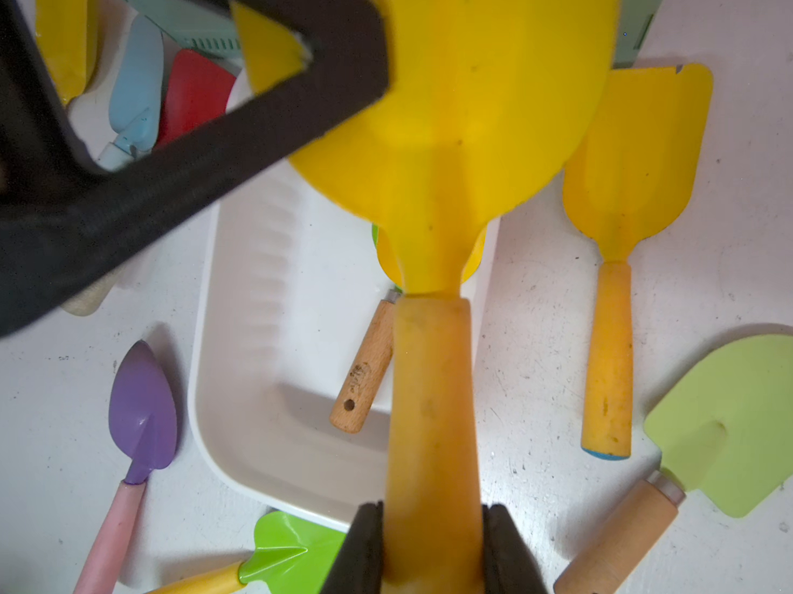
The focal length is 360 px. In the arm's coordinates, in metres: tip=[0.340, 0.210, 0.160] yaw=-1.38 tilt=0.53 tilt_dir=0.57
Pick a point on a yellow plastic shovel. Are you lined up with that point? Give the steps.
Yellow plastic shovel: pixel (631, 166)
Where the gripper would land: (442, 526)
Error right in the picture ≈ 0.084 m
Error up in the picture ≈ 0.140 m
Picture right, in the arm's axes = (cos(yaw), sin(yaw)) = (cos(-1.38), sin(-1.38)) = (0.190, -0.982)
Picture up, in the arm's axes = (-sin(yaw), cos(yaw)) = (0.982, 0.190)
Move = error right · picture right + error up · picture up = 0.084 · (0.190, -0.982) + 0.140 · (0.982, 0.190) = (0.153, -0.056) m
Target = tip + move = (0.340, 0.210) + (0.153, -0.056) = (0.493, 0.154) m
Distance to move = √(0.153² + (-0.056)²) = 0.163 m
Lined up (within 0.02 m)? 0.163 ≥ 0.02, so no
